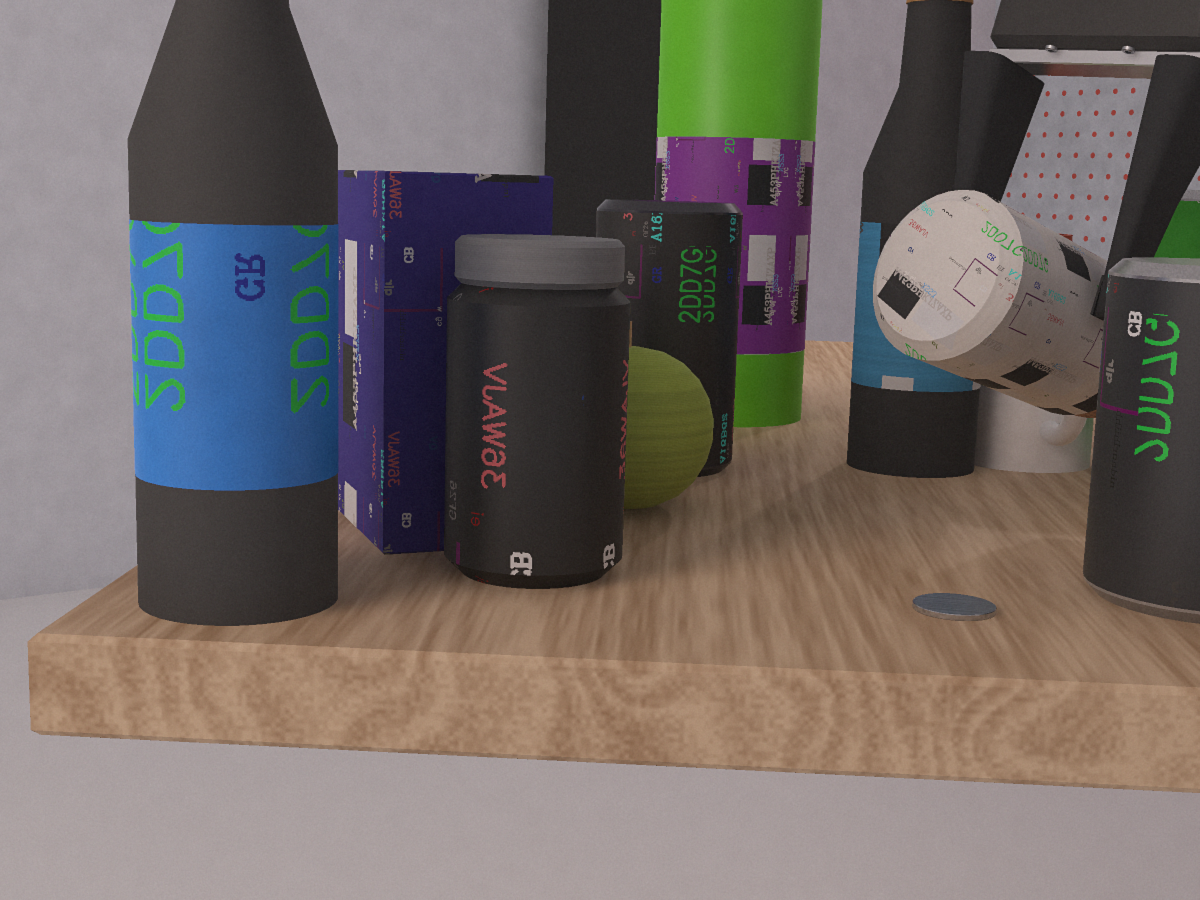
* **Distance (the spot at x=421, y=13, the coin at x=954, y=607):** 120.4 in
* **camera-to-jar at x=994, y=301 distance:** 21.4 in
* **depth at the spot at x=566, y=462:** 19.1 in
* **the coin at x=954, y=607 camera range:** 19.0 in
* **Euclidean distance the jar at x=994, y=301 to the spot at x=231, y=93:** 10.7 in
